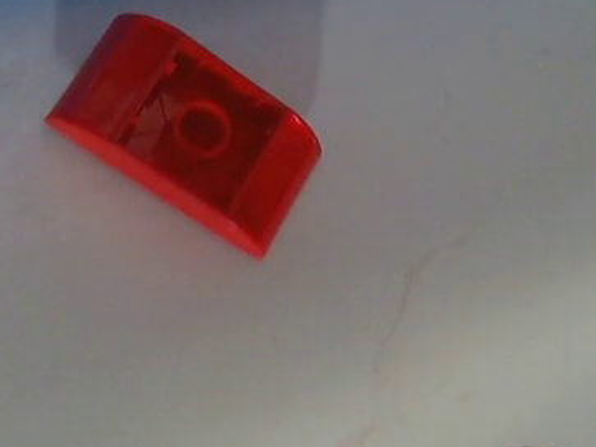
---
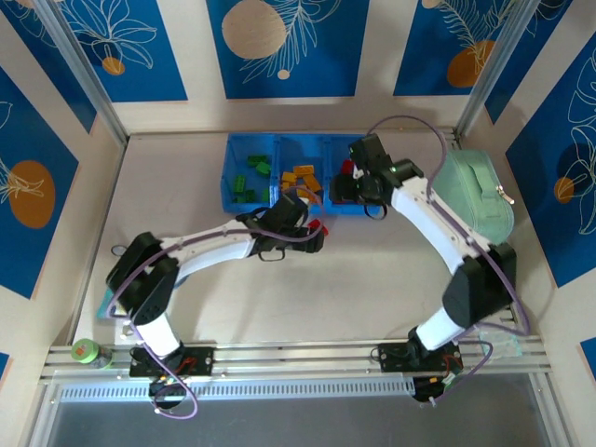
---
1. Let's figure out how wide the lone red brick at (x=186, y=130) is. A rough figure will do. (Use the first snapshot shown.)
34 millimetres
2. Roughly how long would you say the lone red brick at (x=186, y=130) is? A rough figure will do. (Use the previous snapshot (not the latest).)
59 millimetres
